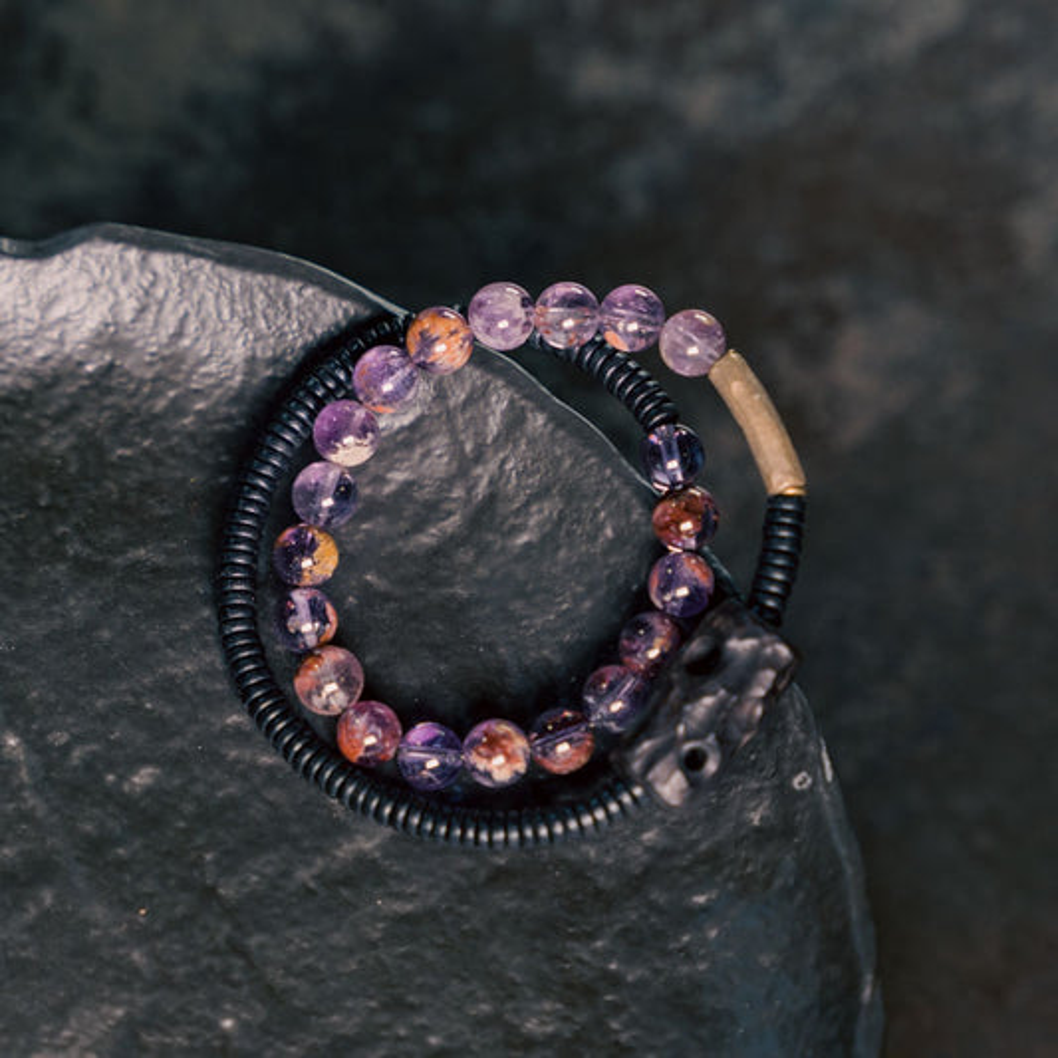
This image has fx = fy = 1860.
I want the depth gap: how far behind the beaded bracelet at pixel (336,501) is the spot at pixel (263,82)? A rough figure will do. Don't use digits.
five centimetres
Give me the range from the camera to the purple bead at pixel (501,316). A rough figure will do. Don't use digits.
twenty-three centimetres
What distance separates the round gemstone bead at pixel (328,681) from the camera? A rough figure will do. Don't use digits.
twenty-two centimetres
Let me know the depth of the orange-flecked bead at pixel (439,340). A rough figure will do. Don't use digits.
twenty-two centimetres
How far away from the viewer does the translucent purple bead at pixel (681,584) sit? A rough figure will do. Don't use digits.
twenty-two centimetres
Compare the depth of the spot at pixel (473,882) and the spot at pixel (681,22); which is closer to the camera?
the spot at pixel (473,882)
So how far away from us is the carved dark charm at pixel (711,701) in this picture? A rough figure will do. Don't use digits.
twenty-one centimetres
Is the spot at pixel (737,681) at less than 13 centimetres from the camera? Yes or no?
no
